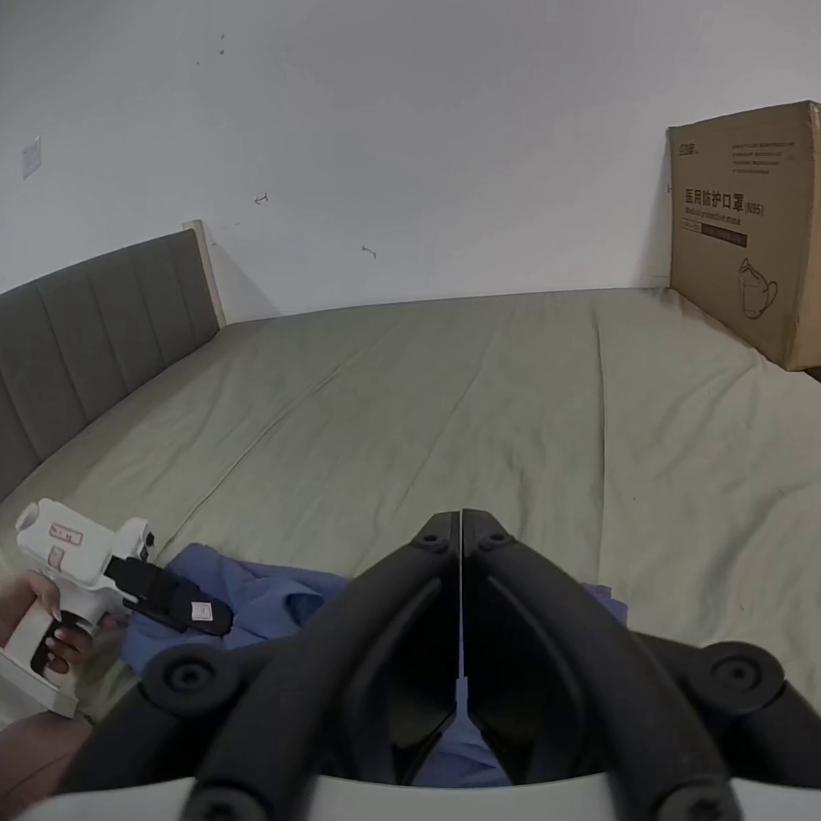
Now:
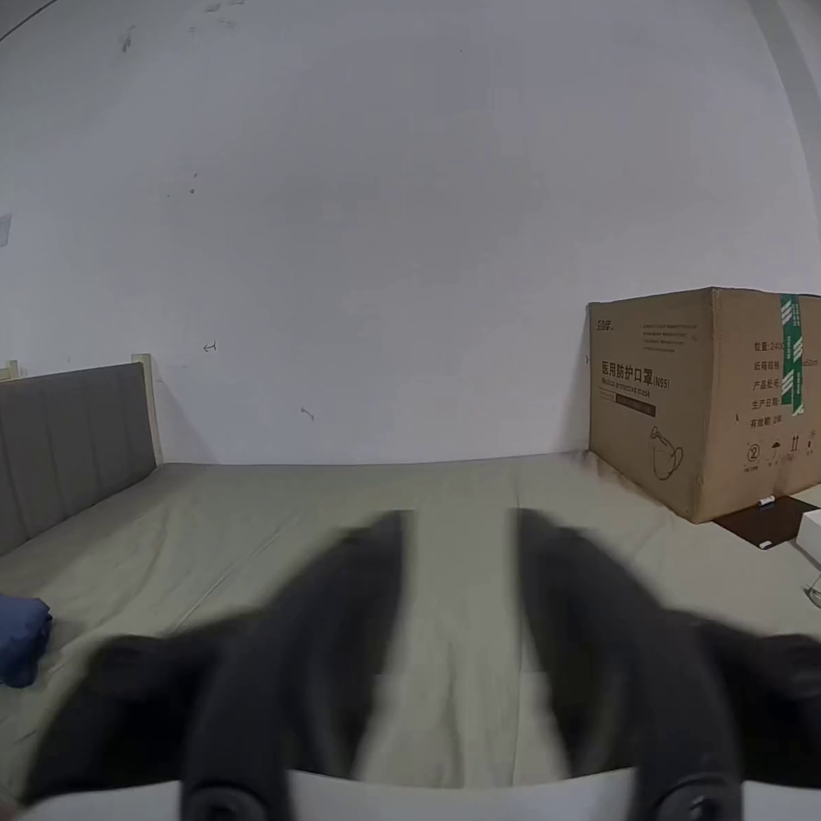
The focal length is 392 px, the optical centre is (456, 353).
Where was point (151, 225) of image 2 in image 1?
[184, 95]
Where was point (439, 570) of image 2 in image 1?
[511, 397]
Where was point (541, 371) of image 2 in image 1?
[619, 198]
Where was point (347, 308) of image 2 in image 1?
[403, 137]
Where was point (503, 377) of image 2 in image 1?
[578, 202]
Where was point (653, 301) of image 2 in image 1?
[743, 119]
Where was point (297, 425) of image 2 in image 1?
[359, 264]
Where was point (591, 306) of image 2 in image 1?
[671, 131]
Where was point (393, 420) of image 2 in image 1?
[460, 252]
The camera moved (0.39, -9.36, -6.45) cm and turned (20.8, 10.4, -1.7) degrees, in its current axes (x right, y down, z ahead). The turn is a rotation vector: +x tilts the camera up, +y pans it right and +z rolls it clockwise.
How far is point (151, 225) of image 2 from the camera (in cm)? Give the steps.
Same point in image 1: (184, 95)
Lens distortion: too large to triangulate
Depth by eye ≈ 107.8 cm
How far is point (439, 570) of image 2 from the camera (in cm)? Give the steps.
Same point in image 1: (511, 397)
Lens distortion: too large to triangulate
Depth by eye ≈ 61.2 cm
